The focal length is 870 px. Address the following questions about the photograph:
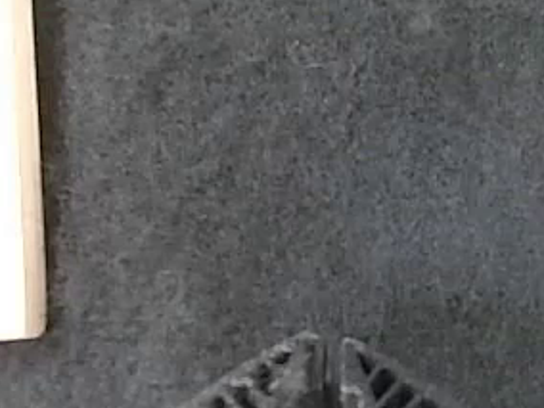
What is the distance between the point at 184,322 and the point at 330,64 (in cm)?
4.9

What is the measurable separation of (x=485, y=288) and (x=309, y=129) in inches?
1.53

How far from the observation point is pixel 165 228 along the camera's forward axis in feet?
0.48

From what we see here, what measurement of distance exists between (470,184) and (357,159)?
19 millimetres

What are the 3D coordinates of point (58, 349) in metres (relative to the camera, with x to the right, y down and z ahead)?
(-0.034, 0.024, 0.146)

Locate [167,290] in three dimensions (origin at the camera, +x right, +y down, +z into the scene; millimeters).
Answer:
(-17, 14, 144)

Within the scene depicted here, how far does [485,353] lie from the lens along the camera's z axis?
0.445ft

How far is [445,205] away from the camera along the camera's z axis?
0.457ft

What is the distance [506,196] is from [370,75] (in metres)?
0.03

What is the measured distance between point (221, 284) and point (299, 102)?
0.03 m

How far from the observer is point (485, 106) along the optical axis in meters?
0.14

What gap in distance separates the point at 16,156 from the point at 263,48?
0.04 m

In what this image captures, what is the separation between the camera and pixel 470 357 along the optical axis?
13.6 cm

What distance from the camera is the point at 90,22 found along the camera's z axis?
0.15m

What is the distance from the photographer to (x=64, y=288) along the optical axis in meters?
0.15

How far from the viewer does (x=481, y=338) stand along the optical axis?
0.446 feet

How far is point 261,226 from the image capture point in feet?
0.47

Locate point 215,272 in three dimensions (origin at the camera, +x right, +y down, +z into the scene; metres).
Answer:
(-0.009, 0.011, 0.143)
